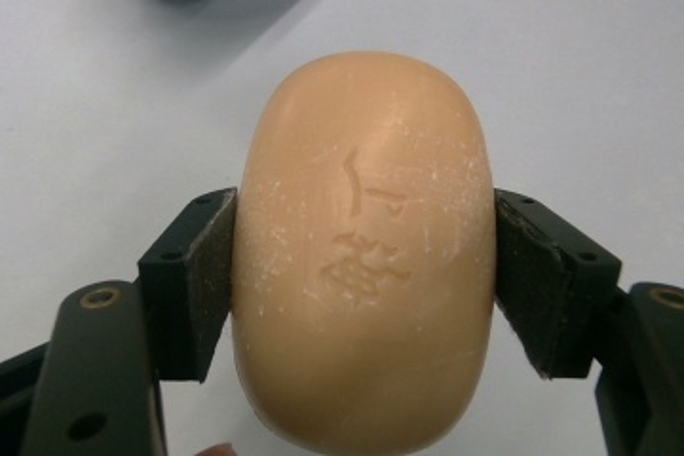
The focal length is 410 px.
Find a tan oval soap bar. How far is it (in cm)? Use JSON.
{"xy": [365, 242], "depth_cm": 7.4}
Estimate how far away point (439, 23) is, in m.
0.208
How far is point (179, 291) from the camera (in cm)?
7.0
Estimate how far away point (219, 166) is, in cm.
18.7
